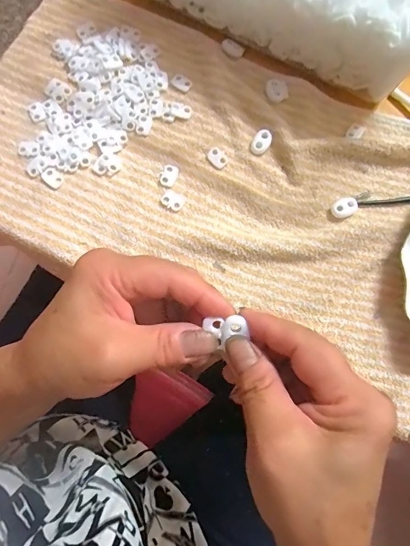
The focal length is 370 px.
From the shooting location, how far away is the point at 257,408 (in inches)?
6.53

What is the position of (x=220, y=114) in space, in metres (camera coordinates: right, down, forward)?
(0.014, -0.144, 0.332)

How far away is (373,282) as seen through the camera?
11.87 inches

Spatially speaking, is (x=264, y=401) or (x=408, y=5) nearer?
(x=264, y=401)

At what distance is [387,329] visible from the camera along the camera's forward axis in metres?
0.29

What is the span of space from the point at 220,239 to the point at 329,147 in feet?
0.41

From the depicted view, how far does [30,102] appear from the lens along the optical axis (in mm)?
334

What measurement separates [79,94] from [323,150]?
0.22 m

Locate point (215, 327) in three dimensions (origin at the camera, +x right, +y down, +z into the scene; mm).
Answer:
(6, 29, 197)

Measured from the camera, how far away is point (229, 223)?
310 mm

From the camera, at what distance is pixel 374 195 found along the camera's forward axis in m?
0.32

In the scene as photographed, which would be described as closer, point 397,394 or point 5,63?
point 397,394

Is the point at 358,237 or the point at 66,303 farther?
the point at 358,237

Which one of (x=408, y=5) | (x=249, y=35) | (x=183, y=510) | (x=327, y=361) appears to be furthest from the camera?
(x=249, y=35)

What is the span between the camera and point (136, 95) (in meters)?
0.33

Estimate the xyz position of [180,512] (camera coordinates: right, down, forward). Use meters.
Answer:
(-0.020, 0.194, 0.297)

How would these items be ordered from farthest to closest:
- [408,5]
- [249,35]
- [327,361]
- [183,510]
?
[249,35] > [183,510] > [408,5] > [327,361]

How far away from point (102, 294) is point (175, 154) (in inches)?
7.19

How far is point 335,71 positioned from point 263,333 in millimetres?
257

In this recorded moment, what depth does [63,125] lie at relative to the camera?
0.33 metres

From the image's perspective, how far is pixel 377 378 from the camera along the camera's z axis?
28.7cm

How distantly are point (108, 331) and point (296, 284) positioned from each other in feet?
0.57

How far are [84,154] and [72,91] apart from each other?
0.216 ft
